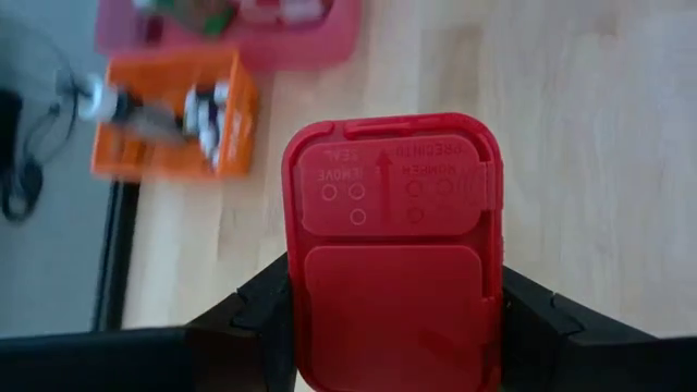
Prompt: Next: the point at (x=426, y=156) or the point at (x=630, y=46), which is closer to the camera?
Response: the point at (x=426, y=156)

Prompt: Depth-wise, which is further back, the point at (x=113, y=21) or the point at (x=552, y=181)?
Response: the point at (x=113, y=21)

Prompt: Figure out the depth difference between the point at (x=246, y=216) and the closer point at (x=271, y=340)
No need to be exact.
Response: ~10 in

Prompt: Camera-to-point at (x=607, y=204) range? No need to be exact.
Response: ~9 in

Prompt: Please estimate how far the point at (x=426, y=156) lies from the point at (x=271, y=340). No need to be exact.
Response: ~2 in

Prompt: Next, the distance between the point at (x=607, y=204) and the point at (x=246, y=216). No need to be exact.
Response: ~11 in

